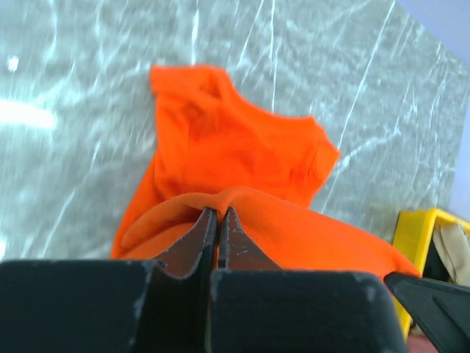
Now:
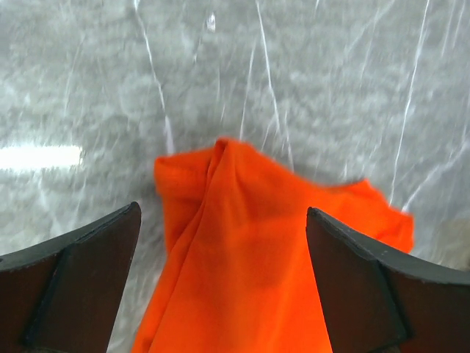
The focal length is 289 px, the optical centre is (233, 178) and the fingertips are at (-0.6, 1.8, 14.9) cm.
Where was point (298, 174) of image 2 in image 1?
[277, 95]
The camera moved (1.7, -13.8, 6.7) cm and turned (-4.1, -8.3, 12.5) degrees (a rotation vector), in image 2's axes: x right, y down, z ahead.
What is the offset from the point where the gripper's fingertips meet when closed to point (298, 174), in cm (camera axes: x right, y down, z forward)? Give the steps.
In image 1: (277, 95)
Lens distortion: small
Corrected for the turn = (277, 95) rotated by (4.1, 8.3, -12.5) degrees = (300, 57)
Parallax in y = 57 - 174 = -117 px
Pixels from centre = 57 - 178 = -121 px
Depth = (focal length * move down - pixels from centre * move ahead) / parallax = (289 * (-13.8) - (-121) * 6.7) / (-117) = (-3988.2 - (-810.7)) / (-117) = -3177.5 / (-117) = 27.2 cm
Right of the camera = (x - centre x) * depth / focal length = (298 - 233) * 27.2 / 289 = 6.1 cm
Down from the camera = (y - centre y) * depth / focal length = (174 - 178) * 27.2 / 289 = -0.4 cm
From the fingertips = (right, down, depth) - fingertips = (6.1, -0.4, 27.2) - (-0.6, 1.8, 14.9) = (6.7, -2.2, 12.3) cm
Between the fingers? no
